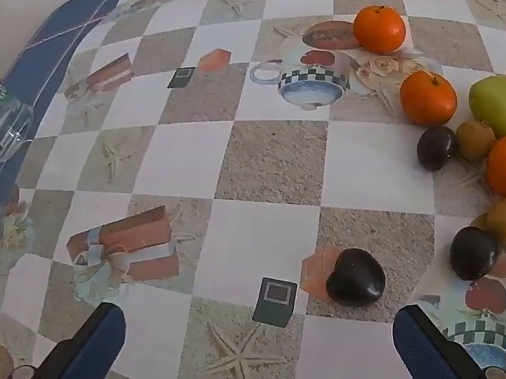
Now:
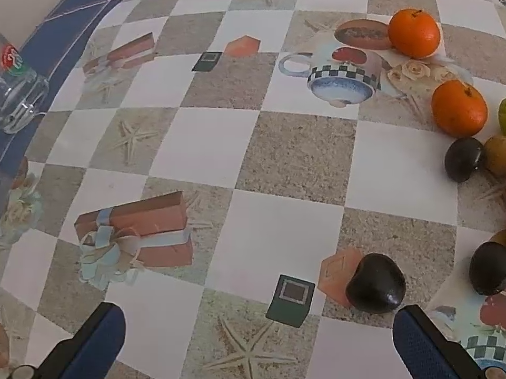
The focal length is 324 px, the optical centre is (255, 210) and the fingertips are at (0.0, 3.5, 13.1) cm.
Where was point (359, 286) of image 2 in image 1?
[338, 282]
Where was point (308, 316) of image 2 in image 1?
[293, 315]
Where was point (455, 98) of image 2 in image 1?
[423, 88]
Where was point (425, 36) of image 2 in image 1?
[390, 31]
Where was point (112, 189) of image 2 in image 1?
[99, 209]
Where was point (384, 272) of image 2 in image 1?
[361, 265]
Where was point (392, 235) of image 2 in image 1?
[369, 229]
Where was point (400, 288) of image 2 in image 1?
[379, 281]
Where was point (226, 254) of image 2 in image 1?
[210, 262]
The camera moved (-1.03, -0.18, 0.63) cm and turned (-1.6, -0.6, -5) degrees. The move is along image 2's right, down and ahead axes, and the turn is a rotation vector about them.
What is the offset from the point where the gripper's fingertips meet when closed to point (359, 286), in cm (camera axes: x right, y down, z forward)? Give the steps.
In image 1: (338, 282)
Lens distortion: too large to triangulate
Depth ~ 14.1 cm
Right of the camera ~ 4.8 cm
Down from the camera ~ 3.5 cm
Offset = (right, down, depth) - fingertips = (4.8, 3.5, 14.1) - (0.0, 3.5, 13.1) = (4.8, 0.0, 1.0) cm
Between the fingers? maybe
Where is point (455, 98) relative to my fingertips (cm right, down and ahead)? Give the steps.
In image 1: (423, 88)
Lens distortion: too large to triangulate
Depth ~ 15.6 cm
Right of the camera ~ 11.7 cm
Down from the camera ~ -6.6 cm
Offset = (right, down, depth) - fingertips = (11.7, -6.6, 15.6) - (0.0, 3.5, 13.1) = (11.7, -10.1, 2.5) cm
Between the fingers? no
